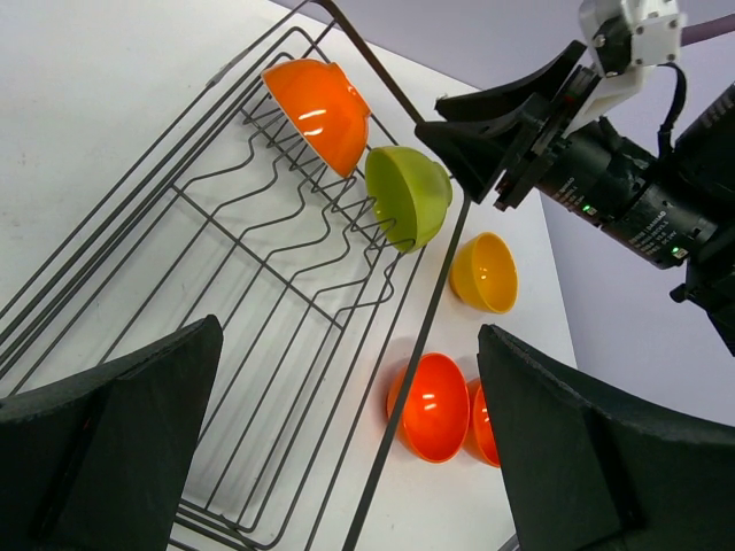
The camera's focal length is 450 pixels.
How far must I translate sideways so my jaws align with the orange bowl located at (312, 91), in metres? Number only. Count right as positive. -0.040
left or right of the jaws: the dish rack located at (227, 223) left
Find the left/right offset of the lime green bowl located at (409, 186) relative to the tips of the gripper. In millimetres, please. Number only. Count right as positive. 42
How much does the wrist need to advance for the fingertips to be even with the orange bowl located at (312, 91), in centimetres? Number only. 26.0
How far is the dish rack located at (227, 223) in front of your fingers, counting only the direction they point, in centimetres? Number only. 21.5
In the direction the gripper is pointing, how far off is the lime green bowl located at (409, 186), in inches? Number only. 9.6
